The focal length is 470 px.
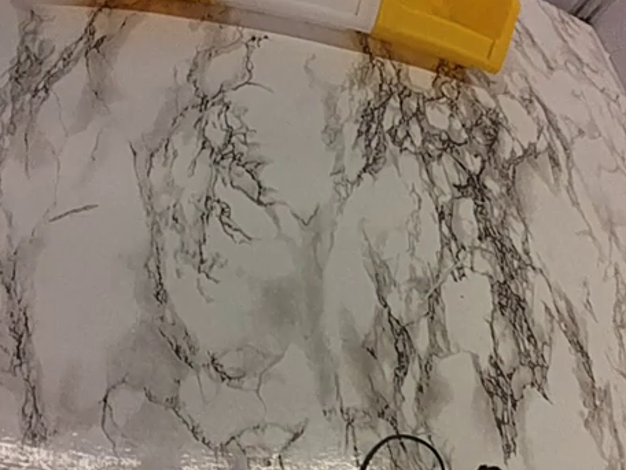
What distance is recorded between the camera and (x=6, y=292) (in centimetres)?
20.7

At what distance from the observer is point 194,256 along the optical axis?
24.9 cm

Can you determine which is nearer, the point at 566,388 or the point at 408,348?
the point at 408,348

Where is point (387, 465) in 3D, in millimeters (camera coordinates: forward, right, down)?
(231, 40, 123)

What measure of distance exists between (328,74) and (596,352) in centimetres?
29.4

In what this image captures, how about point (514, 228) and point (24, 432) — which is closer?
point (24, 432)

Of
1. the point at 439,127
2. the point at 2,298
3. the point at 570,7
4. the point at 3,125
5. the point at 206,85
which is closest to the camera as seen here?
the point at 2,298

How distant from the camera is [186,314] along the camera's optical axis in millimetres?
234

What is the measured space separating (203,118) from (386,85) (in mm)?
148

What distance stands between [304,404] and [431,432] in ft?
0.253

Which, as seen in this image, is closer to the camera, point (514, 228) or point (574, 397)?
point (574, 397)

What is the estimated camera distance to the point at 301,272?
0.264m

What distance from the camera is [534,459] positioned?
0.846 feet

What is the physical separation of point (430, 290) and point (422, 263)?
18 mm

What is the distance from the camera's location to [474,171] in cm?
34.5

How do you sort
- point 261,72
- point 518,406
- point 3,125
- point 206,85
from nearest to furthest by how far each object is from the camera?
point 3,125
point 518,406
point 206,85
point 261,72

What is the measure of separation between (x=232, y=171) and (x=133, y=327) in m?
0.109

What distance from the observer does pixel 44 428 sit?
18.7cm

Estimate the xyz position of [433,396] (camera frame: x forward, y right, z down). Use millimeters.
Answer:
(256, 69, 93)

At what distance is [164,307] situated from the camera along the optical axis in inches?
9.13

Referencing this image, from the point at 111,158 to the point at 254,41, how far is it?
5.63 inches

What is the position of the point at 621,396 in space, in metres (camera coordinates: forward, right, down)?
(0.303, 0.243, 0.125)

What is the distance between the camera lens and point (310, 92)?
325mm
